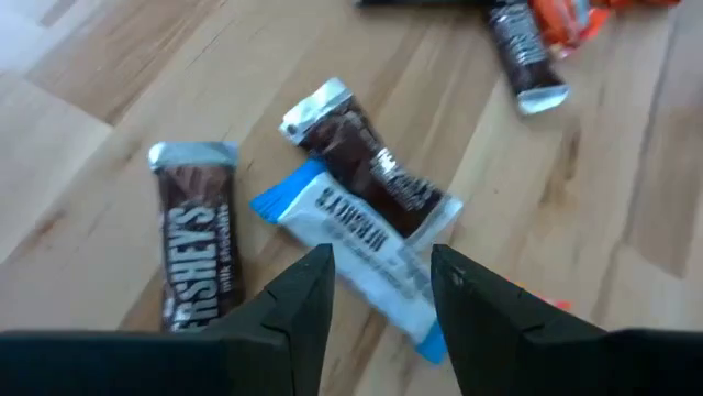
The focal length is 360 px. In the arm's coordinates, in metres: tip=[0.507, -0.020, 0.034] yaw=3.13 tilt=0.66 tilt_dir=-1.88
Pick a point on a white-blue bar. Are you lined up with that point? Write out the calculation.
White-blue bar: at (363, 248)
Where the gripper would land, going straight down: (366, 270)
Gap right in the picture ≈ -0.001 m
Gap up in the picture ≈ 0.008 m
Picture right, in the arm's axes = (cos(yaw), sin(yaw)) = (cos(3.13), sin(3.13)) = (-1.000, 0.012)
Picture up, in the arm's axes = (-sin(yaw), cos(yaw)) = (-0.012, -1.000)
Move = gap right × picture right + gap up × picture up = -0.001 × (-1.000, 0.012) + 0.008 × (-0.012, -1.000) = (0.001, -0.008) m
Target = tip + move = (0.507, -0.020) + (0.001, -0.008) = (0.508, -0.028) m
Length of the move = √(0.001² + (-0.008)²) = 0.008 m
Lined up (within 0.02 m)? 0.008 < 0.02, so yes
